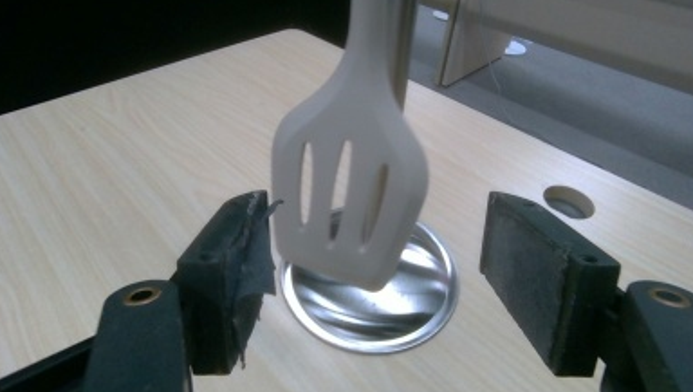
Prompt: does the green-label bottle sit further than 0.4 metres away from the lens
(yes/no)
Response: not in this picture

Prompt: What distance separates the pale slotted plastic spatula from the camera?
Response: 0.185 metres

